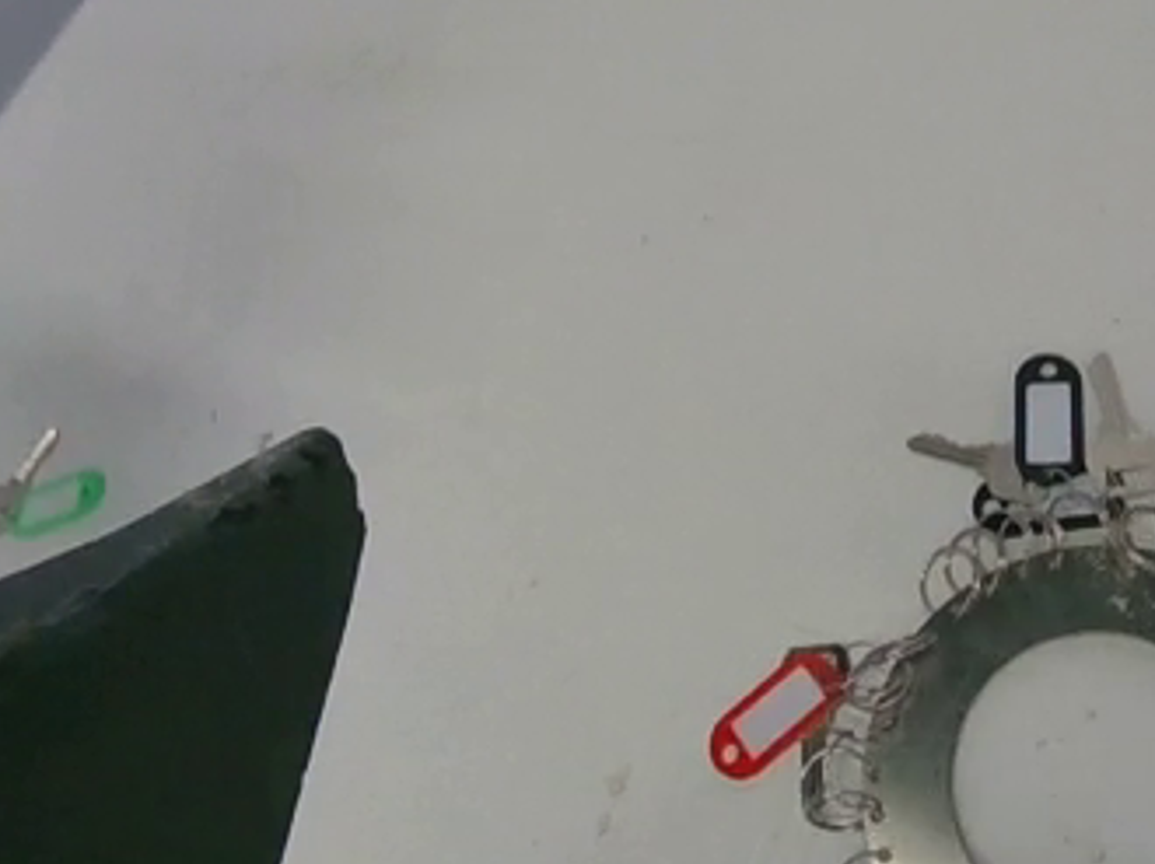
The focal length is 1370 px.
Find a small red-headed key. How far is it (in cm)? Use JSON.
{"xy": [796, 694], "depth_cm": 43.3}
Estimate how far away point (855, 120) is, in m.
0.55
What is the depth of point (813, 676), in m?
0.43
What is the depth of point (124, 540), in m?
0.11
